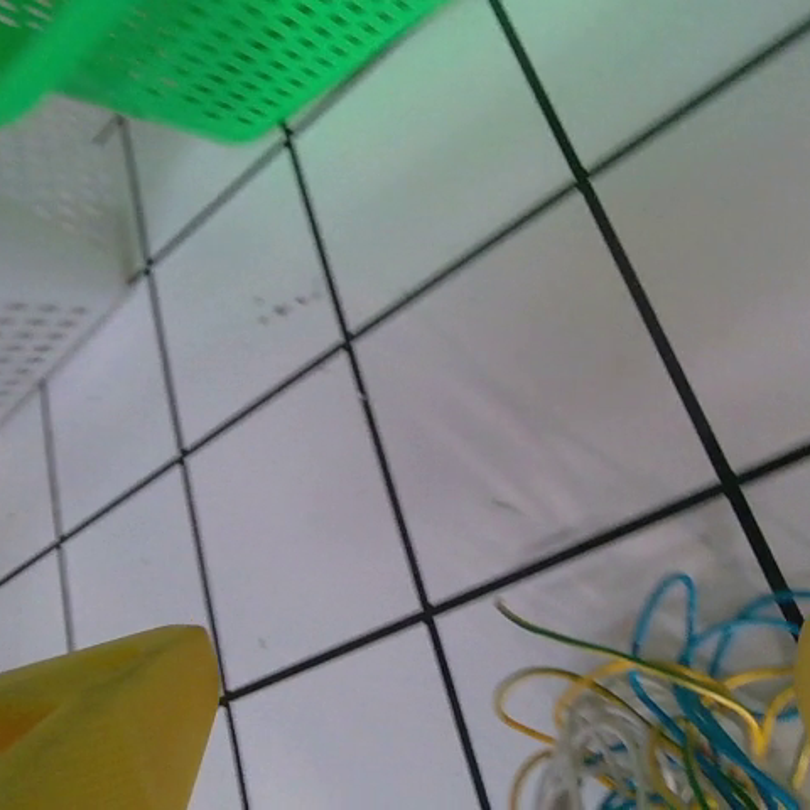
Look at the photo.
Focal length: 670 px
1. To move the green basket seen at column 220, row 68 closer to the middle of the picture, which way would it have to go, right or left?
right
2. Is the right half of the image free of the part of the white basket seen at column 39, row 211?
yes
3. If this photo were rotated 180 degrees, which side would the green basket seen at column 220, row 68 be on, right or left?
right
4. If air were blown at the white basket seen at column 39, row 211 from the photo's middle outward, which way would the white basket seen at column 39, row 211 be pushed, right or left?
left
